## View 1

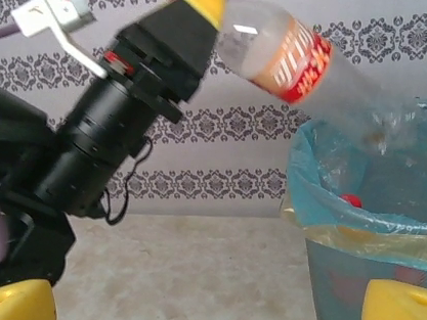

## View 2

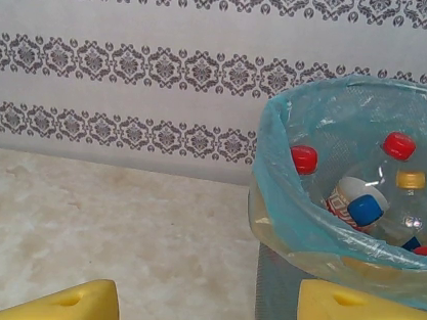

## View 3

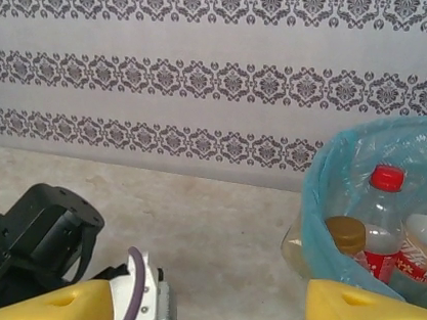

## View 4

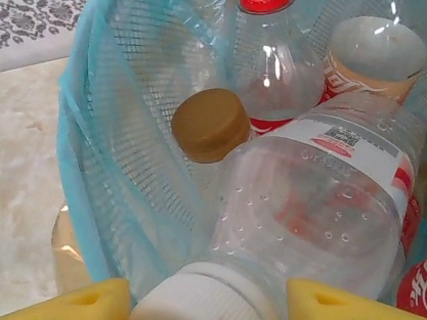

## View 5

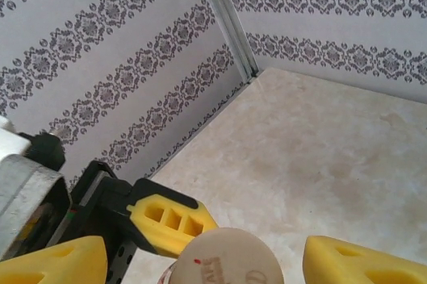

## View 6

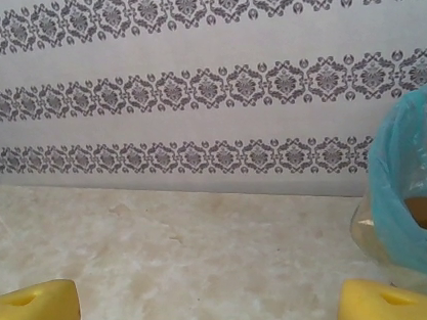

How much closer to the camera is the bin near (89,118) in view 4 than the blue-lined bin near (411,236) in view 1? 7.0 inches.
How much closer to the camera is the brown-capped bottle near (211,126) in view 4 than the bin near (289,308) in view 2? 8.3 inches.
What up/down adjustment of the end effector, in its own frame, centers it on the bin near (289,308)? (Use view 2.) Down 10.0 inches.
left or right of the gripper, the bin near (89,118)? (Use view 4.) Left.
